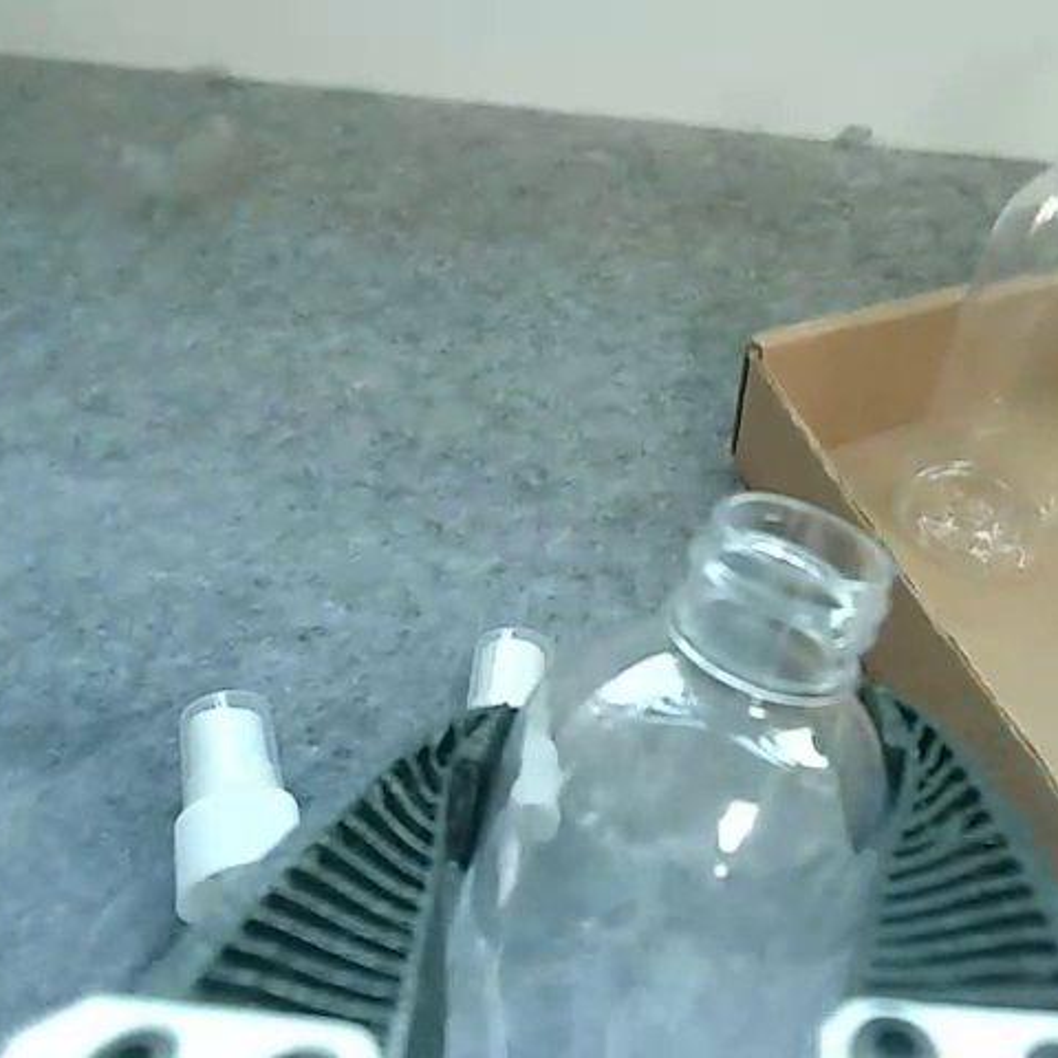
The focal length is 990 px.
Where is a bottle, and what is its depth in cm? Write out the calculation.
Location: (671, 876)
Edges: (498, 773), (883, 781)
Size in pixels = √((883 − 498)² + (781 − 773)²) = 385 px
Physical size ≈ 4.2 cm
Depth = focal length × physical size ÷ size in pixels = 990 × 4.2 ÷ 385 = 10.8 cm
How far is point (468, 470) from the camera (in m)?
0.266
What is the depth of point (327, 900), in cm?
8.6
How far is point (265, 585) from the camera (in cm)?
23.8
